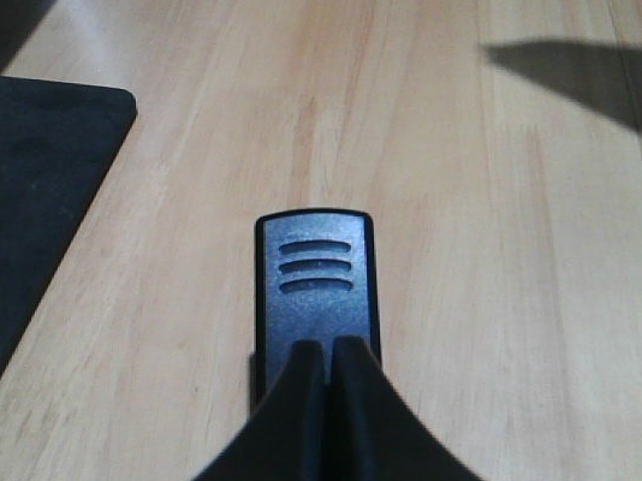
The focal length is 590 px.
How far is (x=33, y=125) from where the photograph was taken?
12.15 inches

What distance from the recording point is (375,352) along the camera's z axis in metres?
0.139

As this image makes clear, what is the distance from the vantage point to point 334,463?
0.366ft

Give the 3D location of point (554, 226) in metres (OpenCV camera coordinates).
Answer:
(0.103, -0.006, 0.263)

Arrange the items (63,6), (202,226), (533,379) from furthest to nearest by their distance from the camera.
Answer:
(63,6)
(202,226)
(533,379)

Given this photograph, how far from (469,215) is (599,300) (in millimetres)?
64

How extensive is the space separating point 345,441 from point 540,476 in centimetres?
13.5

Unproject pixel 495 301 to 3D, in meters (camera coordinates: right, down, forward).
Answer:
(0.071, 0.025, 0.242)

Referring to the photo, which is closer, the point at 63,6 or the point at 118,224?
the point at 118,224

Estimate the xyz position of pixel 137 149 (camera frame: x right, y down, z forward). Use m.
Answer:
(-0.097, -0.048, 0.318)

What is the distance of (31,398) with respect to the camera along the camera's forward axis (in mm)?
233

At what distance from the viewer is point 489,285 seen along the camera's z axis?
0.808 feet

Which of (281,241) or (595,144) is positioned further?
(595,144)

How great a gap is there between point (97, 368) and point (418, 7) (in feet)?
0.942

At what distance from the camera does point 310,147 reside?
30.8 centimetres

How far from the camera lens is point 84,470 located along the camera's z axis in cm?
21.5

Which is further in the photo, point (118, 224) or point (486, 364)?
point (118, 224)

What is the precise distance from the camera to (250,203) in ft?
0.937

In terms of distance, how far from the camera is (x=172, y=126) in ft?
1.077

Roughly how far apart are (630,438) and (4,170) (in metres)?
0.286

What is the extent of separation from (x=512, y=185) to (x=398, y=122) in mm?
71

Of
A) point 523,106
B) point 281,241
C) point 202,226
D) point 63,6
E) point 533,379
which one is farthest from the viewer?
point 63,6

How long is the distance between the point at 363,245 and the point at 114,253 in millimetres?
166
